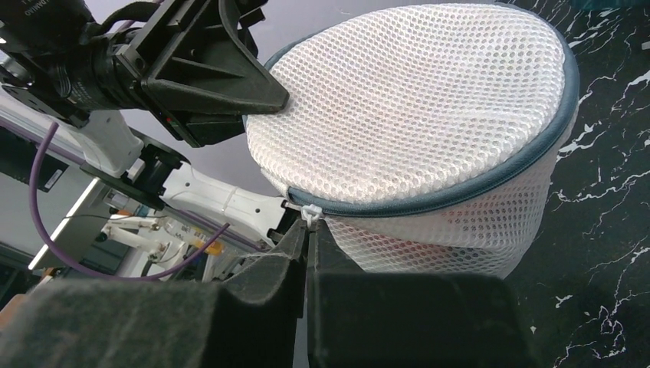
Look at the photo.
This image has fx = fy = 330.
the point at (349, 287) or the point at (380, 156) in front = The point at (349, 287)
distance camera to the point at (127, 292) = 3.2 cm
the point at (370, 90) camera depth = 17.3 cm
distance from camera to the point at (517, 86) = 14.2 cm
the point at (218, 257) distance to camera = 103.4 cm
